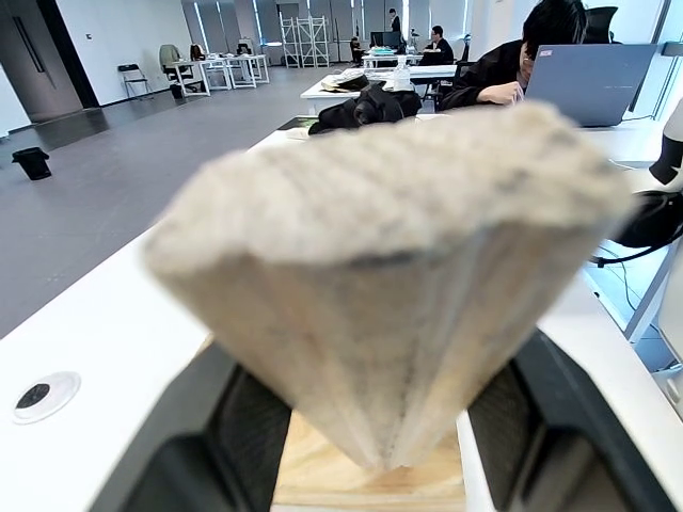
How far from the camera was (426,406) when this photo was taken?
0.225ft

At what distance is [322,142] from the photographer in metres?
0.054

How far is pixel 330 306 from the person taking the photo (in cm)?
4.9

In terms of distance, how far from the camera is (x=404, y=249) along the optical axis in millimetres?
42

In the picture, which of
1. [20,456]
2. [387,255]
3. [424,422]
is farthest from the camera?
[20,456]

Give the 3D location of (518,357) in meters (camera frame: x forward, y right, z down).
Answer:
(0.061, 0.030, 0.016)

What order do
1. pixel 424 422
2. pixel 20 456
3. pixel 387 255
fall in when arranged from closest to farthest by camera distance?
1. pixel 387 255
2. pixel 424 422
3. pixel 20 456

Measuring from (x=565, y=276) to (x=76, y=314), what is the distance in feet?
1.693

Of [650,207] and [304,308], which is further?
[650,207]

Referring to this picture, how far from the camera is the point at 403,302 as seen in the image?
1.89 inches

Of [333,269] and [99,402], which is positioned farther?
[99,402]

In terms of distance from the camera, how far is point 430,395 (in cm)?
6.5

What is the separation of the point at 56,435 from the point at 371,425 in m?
0.347

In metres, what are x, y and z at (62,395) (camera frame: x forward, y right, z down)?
(0.306, -0.283, 0.116)

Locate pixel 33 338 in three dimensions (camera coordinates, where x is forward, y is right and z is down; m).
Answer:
(0.363, -0.369, 0.074)

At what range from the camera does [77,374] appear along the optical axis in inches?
12.76

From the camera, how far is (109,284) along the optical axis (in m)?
0.442

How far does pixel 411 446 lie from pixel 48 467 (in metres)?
0.329

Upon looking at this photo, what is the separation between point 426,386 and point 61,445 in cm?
35.6

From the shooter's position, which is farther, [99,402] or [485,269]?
[99,402]

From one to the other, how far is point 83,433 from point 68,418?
0.086 feet

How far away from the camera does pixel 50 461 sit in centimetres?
25.8
